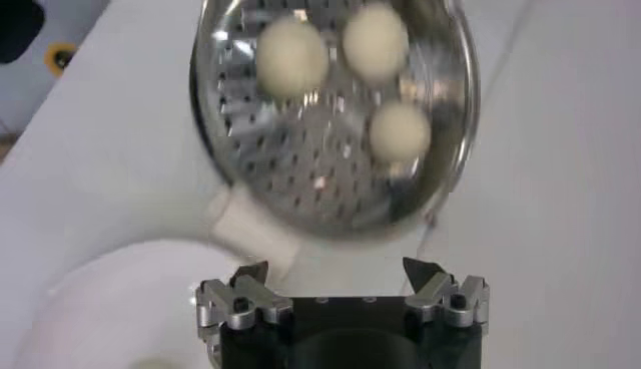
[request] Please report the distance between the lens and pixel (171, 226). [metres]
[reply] 0.444 m
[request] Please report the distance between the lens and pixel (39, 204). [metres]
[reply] 0.386 m
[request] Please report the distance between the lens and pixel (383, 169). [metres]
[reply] 0.397 m
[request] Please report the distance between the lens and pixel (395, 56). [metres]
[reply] 0.349 m
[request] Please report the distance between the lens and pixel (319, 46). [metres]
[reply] 0.310 m
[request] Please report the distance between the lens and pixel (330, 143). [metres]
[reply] 0.369 m
